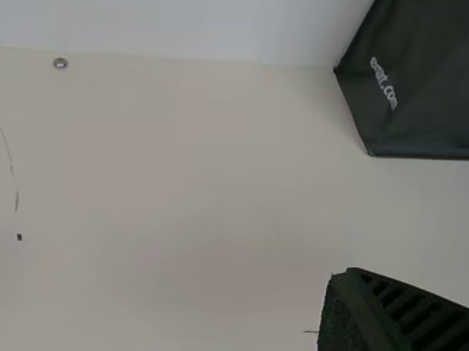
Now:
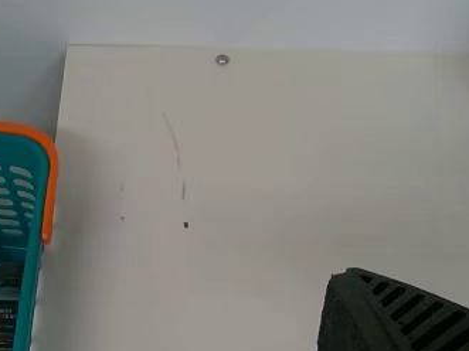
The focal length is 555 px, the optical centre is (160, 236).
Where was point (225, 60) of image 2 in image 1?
[64, 63]
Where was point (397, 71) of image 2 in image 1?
[238, 80]
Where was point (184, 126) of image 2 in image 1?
[18, 132]
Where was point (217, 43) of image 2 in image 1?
[53, 46]
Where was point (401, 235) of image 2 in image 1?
[247, 241]
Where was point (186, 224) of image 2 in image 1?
[19, 237]
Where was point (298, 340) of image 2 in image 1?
out of view
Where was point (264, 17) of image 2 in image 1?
[102, 20]
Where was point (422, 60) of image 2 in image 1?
[261, 70]
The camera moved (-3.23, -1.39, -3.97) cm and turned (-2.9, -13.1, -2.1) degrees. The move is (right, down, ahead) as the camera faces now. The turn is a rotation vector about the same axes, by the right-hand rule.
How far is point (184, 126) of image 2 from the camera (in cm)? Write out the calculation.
Same point in image 1: (18, 132)
Lens distortion: small
Without the rotation = (18, 132) rotated by (2.9, 13.1, 2.1) degrees = (151, 103)
Disparity in x = 151 - 184 = -33 px
Pixels from centre = 151 - 160 = -9 px
Depth = (focal length × move right - pixels from centre × move ahead) / disparity = (555 × (-3.23) - (-9) × (-3.97)) / (-33) = (-1792.65 - 35.73) / (-33) = -1828.38 / (-33) = 55.4 cm
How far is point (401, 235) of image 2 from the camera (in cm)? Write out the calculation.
Same point in image 1: (247, 241)
Lens distortion: small
Without the rotation = (247, 241) rotated by (2.9, 13.1, 2.1) degrees = (385, 218)
Disparity in y = 218 - 235 = -17 px
Pixels from centre = 218 - 236 = -18 px
Depth = (focal length × move down - pixels from centre × move ahead) / disparity = (555 × (-1.39) - (-18) × (-3.97)) / (-17) = (-771.45 - 71.46) / (-17) = -842.91 / (-17) = 49.6 cm
